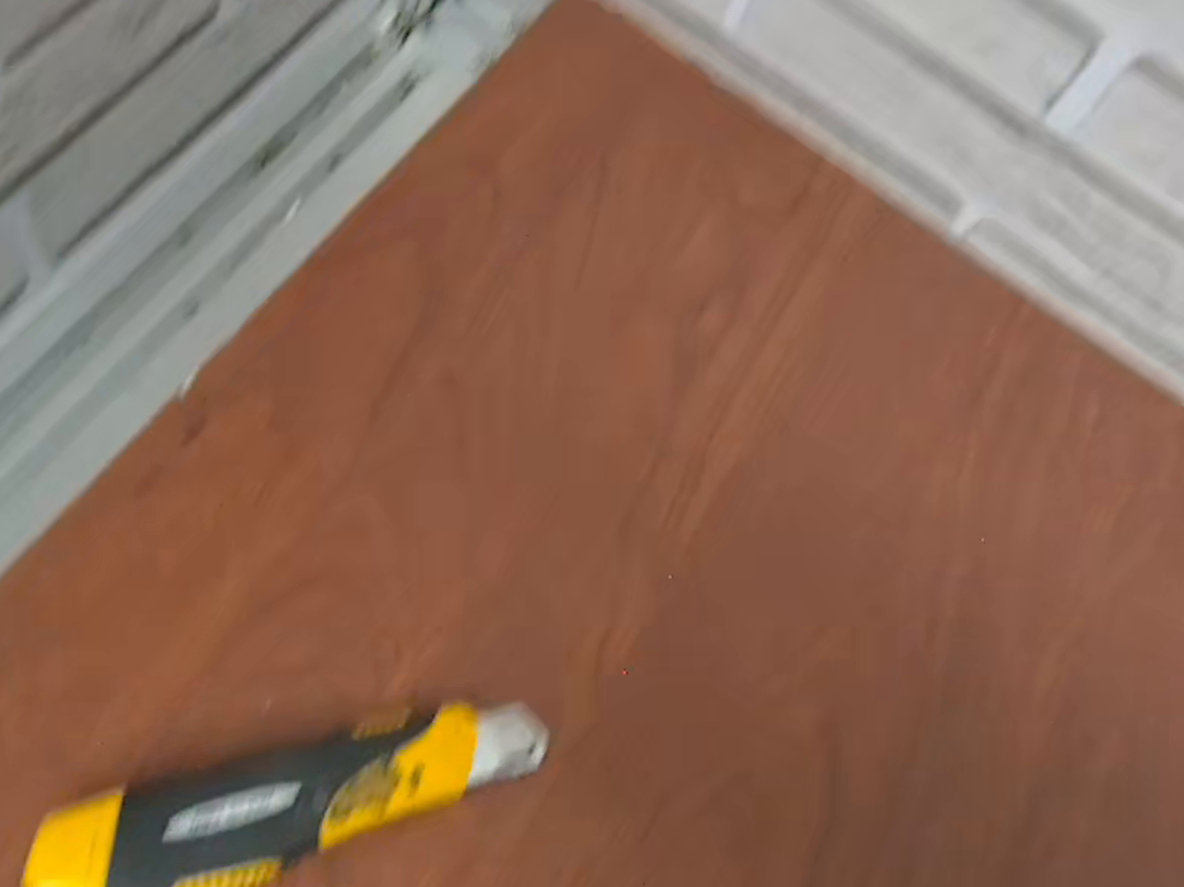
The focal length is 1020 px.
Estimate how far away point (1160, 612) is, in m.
0.448
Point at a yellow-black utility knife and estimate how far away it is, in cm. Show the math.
Position in the image: (173, 847)
Endpoints: (23, 886), (547, 745)
Size in the image = √((547 - 23)² + (886 - 745)²) = 543 px
Real size ≈ 16.1 cm
Depth = focal length × real size / size in the image = 1020 × 16.1 / 543 = 30.2 cm
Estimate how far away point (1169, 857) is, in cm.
40.2
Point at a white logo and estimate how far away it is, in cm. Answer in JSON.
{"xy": [253, 803], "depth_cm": 30.9}
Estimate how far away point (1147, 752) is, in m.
0.419
